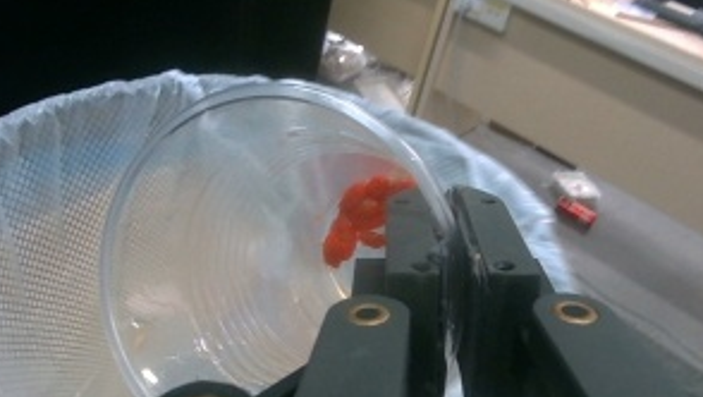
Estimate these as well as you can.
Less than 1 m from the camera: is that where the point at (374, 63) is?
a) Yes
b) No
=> b
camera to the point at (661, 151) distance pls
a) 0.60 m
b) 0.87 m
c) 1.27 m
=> c
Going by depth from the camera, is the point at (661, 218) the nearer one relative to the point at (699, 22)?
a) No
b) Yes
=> a
